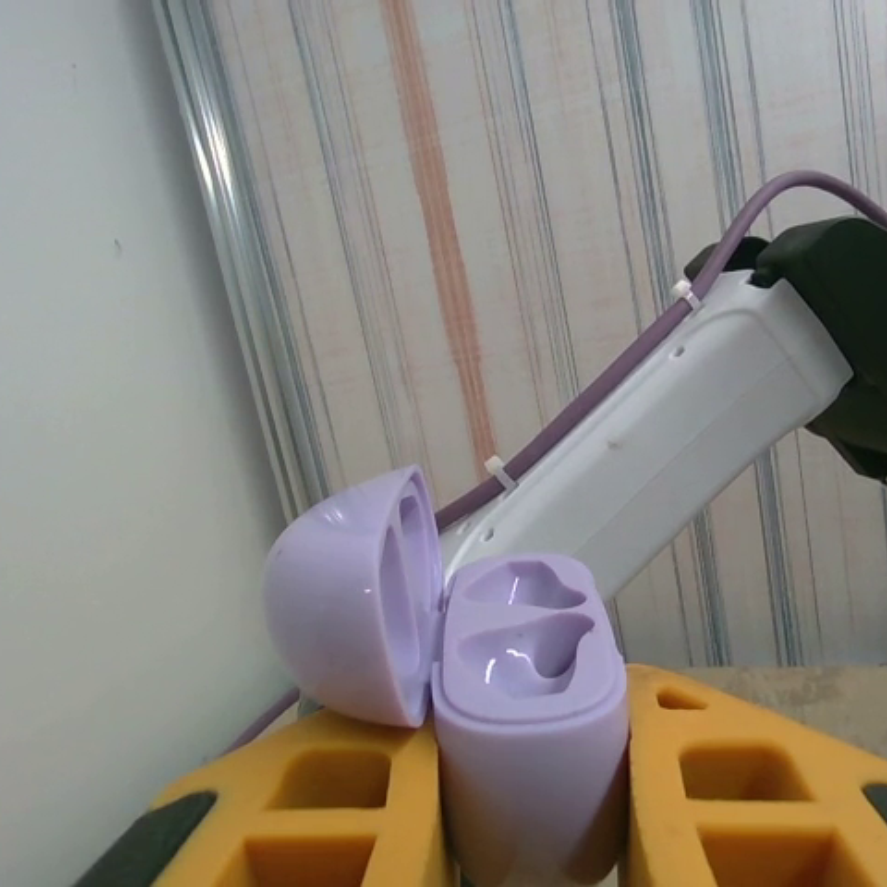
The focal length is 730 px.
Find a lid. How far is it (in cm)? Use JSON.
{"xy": [359, 592], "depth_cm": 6.8}
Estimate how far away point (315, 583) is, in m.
0.07
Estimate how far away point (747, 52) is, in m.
0.65
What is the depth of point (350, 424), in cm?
87.3
